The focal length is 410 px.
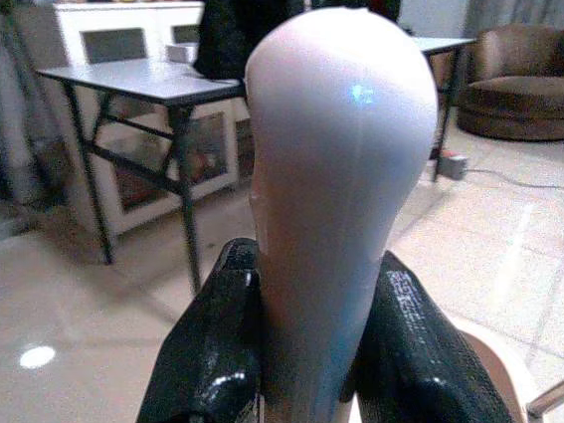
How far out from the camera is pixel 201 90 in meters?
0.807

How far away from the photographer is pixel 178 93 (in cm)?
79.2

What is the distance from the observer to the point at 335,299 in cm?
5.9

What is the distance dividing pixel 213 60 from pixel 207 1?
0.403 feet

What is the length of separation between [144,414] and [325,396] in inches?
1.23

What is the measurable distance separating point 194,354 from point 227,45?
909mm

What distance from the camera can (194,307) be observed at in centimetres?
6.6

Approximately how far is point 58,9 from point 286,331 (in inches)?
54.43

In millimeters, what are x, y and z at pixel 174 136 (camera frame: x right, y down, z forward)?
(-224, -155, 840)

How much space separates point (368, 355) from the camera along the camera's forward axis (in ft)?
0.219

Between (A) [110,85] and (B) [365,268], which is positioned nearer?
(B) [365,268]

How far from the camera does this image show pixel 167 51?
3.996 feet

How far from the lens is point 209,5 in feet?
2.872

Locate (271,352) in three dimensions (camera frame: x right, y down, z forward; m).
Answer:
(-0.002, 0.024, 0.069)

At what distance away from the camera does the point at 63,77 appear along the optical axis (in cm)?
97.7

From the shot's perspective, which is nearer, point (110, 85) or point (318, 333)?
point (318, 333)

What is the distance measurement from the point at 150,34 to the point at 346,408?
4.768ft

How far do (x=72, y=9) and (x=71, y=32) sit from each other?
0.065 metres

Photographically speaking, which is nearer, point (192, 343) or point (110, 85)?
point (192, 343)

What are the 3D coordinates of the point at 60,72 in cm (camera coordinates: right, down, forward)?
(-59.0, -37.1, 106.3)

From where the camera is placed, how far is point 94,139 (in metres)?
1.132
